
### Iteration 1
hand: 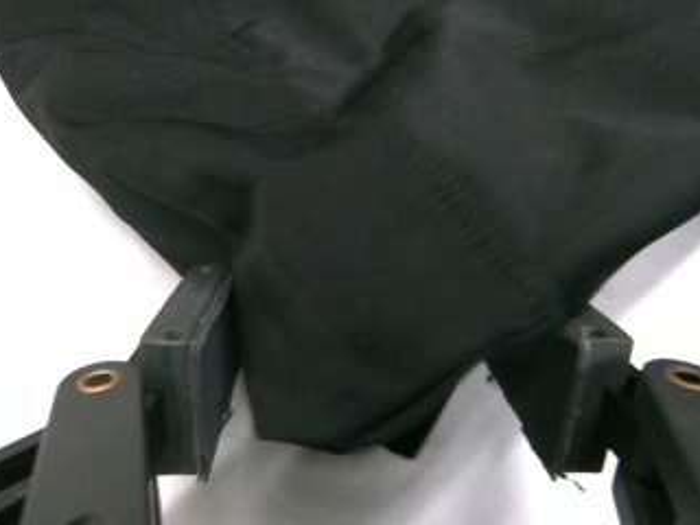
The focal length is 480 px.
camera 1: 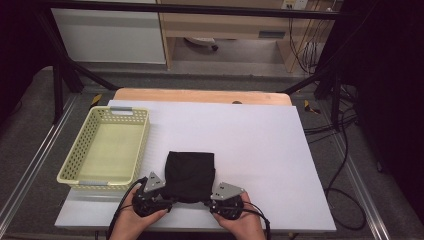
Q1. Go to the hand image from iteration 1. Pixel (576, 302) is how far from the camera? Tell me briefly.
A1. 81 millimeters from the camera.


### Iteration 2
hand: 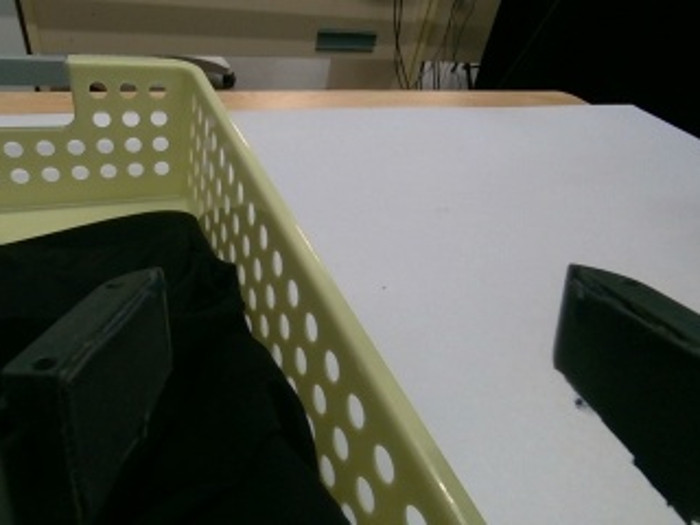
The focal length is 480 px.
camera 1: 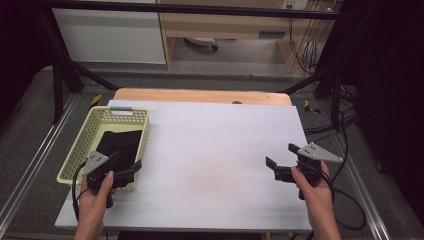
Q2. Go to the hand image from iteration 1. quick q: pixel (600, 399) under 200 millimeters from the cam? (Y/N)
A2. Y.

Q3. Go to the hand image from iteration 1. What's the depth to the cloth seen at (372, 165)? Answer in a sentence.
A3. Its depth is about 90 millimeters.

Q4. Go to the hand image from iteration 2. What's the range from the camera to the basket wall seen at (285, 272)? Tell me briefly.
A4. About 157 millimeters.

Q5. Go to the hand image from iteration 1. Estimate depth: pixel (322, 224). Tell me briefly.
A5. About 89 millimeters from the camera.

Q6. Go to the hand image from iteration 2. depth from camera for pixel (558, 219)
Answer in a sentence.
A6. The camera is 370 millimeters from pixel (558, 219).

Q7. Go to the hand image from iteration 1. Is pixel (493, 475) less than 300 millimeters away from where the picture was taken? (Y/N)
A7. Y.

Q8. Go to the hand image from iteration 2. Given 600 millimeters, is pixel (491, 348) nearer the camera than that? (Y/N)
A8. Y.

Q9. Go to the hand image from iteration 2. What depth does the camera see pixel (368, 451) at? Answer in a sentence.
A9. The camera is 120 millimeters from pixel (368, 451).

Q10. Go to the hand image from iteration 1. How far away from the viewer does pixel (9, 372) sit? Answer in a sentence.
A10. That's 101 millimeters.

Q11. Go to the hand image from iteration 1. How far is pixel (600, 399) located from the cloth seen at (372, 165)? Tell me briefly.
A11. 53 millimeters or so.

